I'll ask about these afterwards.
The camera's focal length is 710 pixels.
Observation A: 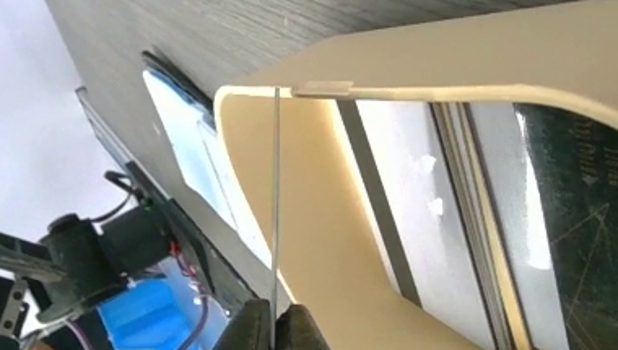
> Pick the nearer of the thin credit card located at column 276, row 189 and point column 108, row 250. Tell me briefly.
The thin credit card located at column 276, row 189, I think.
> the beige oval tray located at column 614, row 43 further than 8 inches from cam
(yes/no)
no
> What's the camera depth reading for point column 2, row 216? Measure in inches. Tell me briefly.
Maybe 37.1 inches.
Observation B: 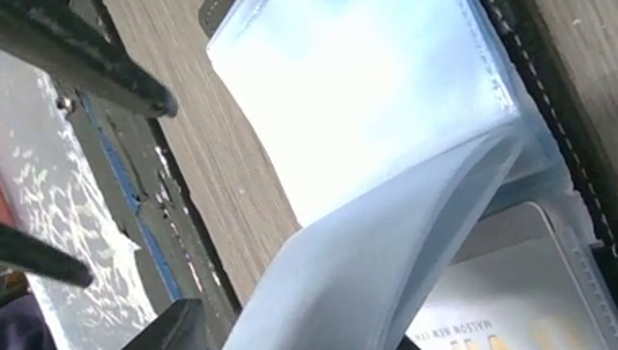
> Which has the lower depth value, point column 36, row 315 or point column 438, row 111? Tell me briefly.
Point column 438, row 111, I think.
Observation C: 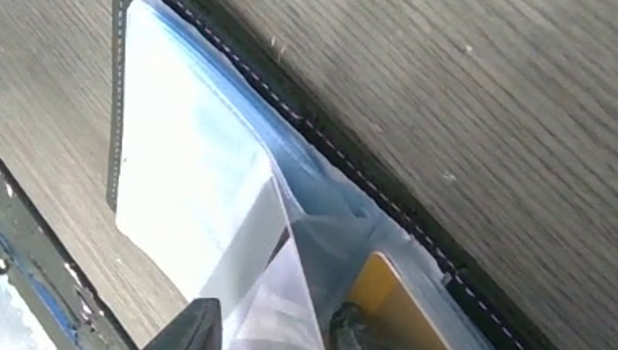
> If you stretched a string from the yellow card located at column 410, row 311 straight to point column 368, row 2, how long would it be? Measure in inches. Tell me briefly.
That's roughly 2.1 inches.
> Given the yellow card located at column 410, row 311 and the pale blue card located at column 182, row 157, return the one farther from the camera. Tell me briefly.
The pale blue card.
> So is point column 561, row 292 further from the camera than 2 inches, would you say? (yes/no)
yes
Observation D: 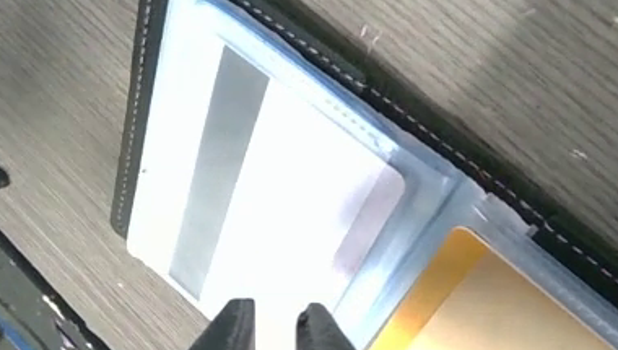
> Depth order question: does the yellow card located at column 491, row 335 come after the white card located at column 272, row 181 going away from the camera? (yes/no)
no
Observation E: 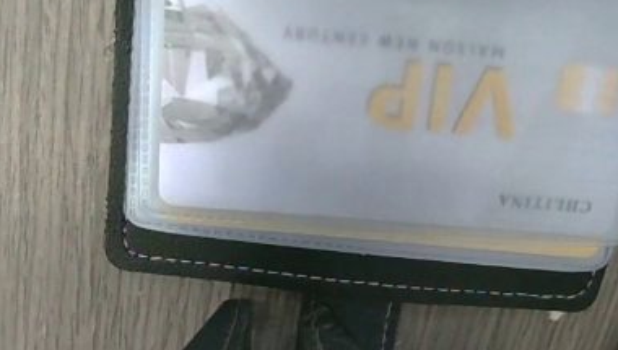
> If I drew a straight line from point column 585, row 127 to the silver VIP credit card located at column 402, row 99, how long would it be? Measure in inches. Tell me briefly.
My estimate is 1.3 inches.
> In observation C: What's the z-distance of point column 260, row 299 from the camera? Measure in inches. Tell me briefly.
5.9 inches.
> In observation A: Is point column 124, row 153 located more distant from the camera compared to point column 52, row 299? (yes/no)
yes
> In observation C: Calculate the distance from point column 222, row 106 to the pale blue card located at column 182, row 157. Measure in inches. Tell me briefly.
Approximately 1.1 inches.
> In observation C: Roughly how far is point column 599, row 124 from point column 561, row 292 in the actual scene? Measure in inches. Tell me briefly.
The distance is about 1.2 inches.
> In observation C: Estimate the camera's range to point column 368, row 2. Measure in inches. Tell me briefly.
4.7 inches.
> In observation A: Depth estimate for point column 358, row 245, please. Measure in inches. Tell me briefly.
Somewhere near 9.3 inches.
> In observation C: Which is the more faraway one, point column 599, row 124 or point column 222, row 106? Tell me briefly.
Farther: point column 222, row 106
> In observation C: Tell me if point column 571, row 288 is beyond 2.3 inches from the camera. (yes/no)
yes
